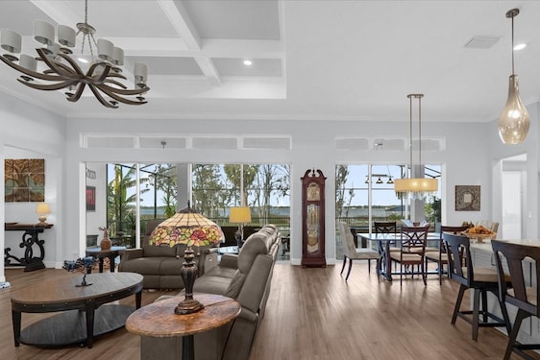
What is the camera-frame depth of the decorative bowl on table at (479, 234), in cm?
371.8
